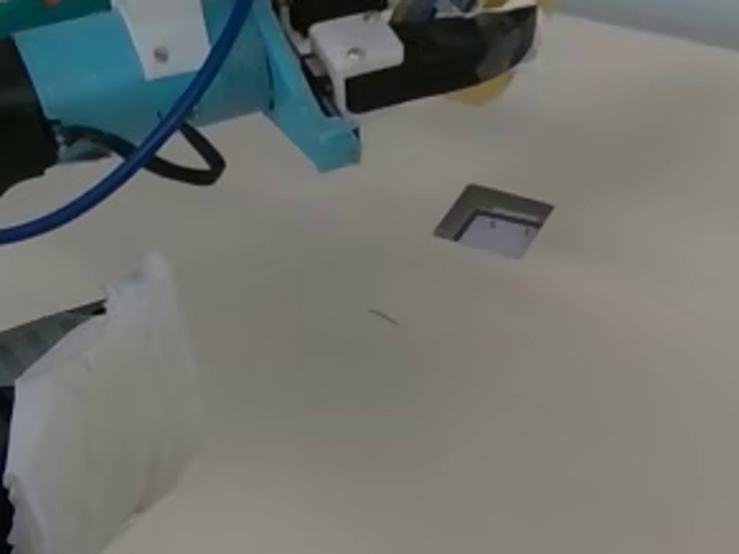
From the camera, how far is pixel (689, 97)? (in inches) 26.4 in
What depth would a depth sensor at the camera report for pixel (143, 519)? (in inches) 21.0 in
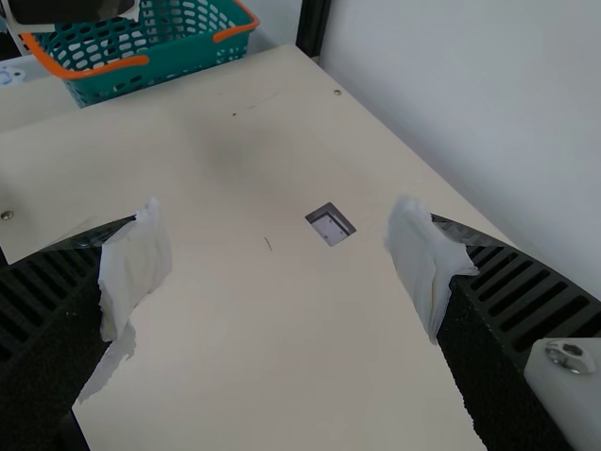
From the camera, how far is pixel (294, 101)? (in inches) 26.7 in
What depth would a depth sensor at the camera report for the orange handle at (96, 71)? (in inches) 22.4 in
